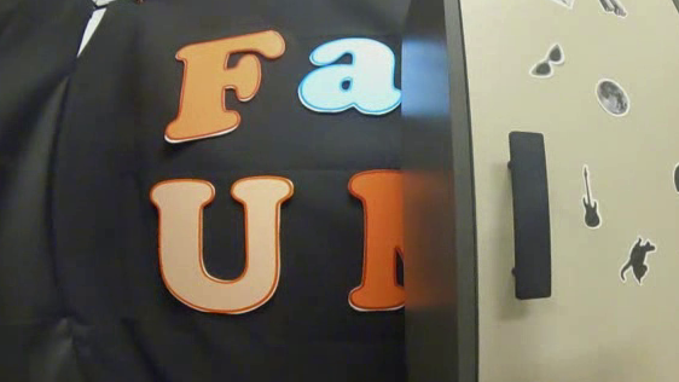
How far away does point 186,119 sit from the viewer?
2.703 ft

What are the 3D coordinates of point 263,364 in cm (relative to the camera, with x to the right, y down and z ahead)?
(-17.1, 39.2, 71.0)

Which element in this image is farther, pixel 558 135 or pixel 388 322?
pixel 388 322

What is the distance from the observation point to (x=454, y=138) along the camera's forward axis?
0.314 metres

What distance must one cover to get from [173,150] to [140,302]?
38.8 cm

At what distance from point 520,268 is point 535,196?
0.212ft

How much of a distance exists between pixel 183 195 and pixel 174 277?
196 millimetres

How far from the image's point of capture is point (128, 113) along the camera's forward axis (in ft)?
2.789

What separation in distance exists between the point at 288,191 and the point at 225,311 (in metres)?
0.304

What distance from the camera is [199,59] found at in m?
0.861

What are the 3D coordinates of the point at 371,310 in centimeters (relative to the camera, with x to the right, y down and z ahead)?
(5.5, 25.6, 70.0)

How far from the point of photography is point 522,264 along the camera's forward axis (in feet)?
0.846

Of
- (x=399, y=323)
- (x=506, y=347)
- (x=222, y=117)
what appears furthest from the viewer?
(x=222, y=117)

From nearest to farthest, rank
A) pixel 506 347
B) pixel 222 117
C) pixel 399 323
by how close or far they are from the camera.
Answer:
pixel 506 347 → pixel 399 323 → pixel 222 117

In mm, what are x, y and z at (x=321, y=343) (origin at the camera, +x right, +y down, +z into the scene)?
(-45, 334, 701)

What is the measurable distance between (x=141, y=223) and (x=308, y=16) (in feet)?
2.211

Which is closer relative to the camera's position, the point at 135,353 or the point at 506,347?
the point at 506,347

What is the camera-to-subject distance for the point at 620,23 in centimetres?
33.4

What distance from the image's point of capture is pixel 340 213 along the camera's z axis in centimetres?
74.9

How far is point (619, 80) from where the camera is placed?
0.317 metres

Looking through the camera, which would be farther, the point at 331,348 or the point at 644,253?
the point at 331,348

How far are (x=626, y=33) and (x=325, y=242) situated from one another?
635mm

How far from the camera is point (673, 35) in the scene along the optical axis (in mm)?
329
